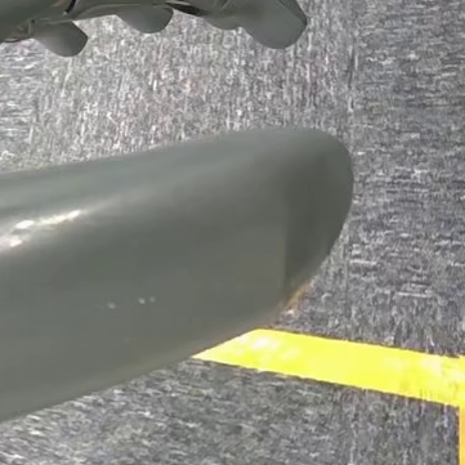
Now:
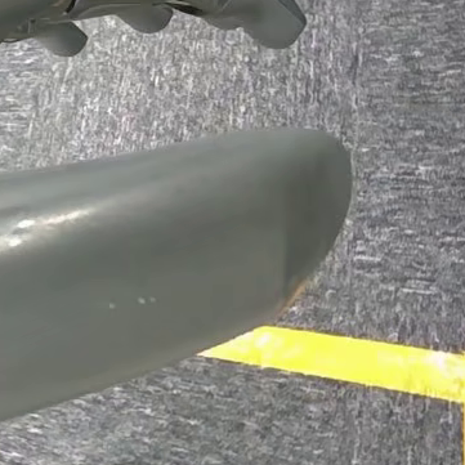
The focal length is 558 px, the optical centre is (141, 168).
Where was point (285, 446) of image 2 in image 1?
[282, 449]
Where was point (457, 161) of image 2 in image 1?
[453, 164]
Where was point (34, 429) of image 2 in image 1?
[35, 431]
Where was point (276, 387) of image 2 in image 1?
[273, 390]
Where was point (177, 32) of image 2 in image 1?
[174, 37]
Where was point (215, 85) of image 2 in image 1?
[212, 89]
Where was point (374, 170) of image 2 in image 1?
[369, 174]
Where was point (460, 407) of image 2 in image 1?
[455, 411]
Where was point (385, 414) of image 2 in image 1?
[381, 417]
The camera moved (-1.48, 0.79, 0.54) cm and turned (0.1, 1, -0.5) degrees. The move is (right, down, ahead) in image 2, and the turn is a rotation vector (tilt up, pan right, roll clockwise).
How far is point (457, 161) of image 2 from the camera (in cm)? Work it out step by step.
Same point in image 1: (453, 164)
Lens distortion: small
Corrected for the turn = (453, 164) rotated by (-0.1, -1, 0.5) degrees = (440, 168)
Disparity in x = 440 − 457 = -17 px
Pixels from centre = 440 − 141 = 299 px
Depth = (focal length × move right − pixels from centre × move ahead) / disparity = (558 × (-1.48) − 299 × 0.54) / (-17) = (-825.84 − 161.46) / (-17) = -987.3 / (-17) = 58.1 cm
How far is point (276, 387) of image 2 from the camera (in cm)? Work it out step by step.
Same point in image 1: (273, 390)
Lens distortion: small
Corrected for the turn = (273, 390) rotated by (-0.1, -1, 0.5) degrees = (261, 391)
Disparity in x = 261 − 276 = -15 px
Pixels from centre = 261 − 141 = 120 px
Depth = (focal length × move right − pixels from centre × move ahead) / disparity = (558 × (-1.48) − 120 × 0.54) / (-15) = (-825.84 − 64.8) / (-15) = -890.64 / (-15) = 59.4 cm
